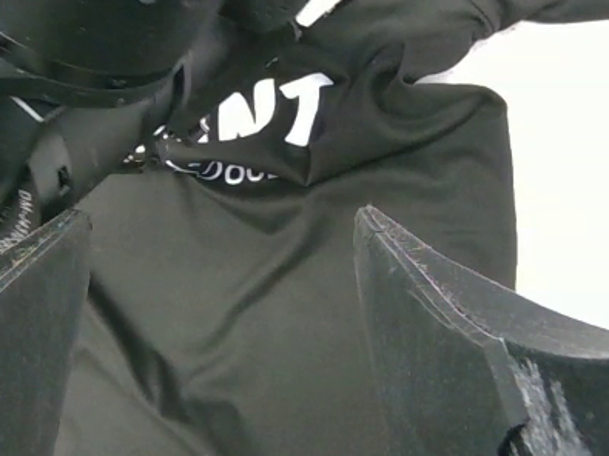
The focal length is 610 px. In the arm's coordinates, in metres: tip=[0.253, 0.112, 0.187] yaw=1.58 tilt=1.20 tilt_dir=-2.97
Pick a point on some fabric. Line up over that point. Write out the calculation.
Fabric: at (221, 387)
Going straight down, the gripper lands at: (367, 276)
Gap right in the picture ≈ -0.079 m
Gap up in the picture ≈ -0.053 m
Picture right, in the arm's axes = (cos(yaw), sin(yaw)) = (cos(1.58), sin(1.58)) = (-0.009, 1.000)
Picture up, in the arm's axes = (-sin(yaw), cos(yaw)) = (-1.000, -0.009)
Move = gap right × picture right + gap up × picture up = -0.079 × (-0.009, 1.000) + (-0.053) × (-1.000, -0.009) = (0.054, -0.079) m
Goal = tip + move = (0.253, 0.112) + (0.054, -0.079) = (0.307, 0.033) m
Distance to move = √(0.054² + (-0.079)²) = 0.096 m
Lined up to begin with (within 0.02 m)? 0.096 ≥ 0.02, so no
